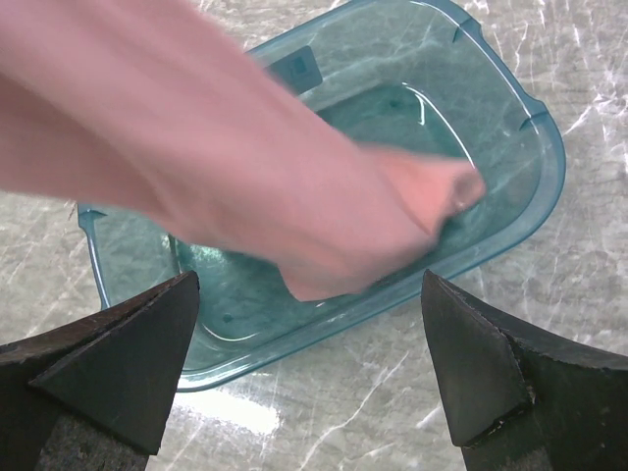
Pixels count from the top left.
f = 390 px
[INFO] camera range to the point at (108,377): 9 centimeters.
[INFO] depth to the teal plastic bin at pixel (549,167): 26 centimeters.
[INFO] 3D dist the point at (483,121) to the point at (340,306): 22 centimeters.
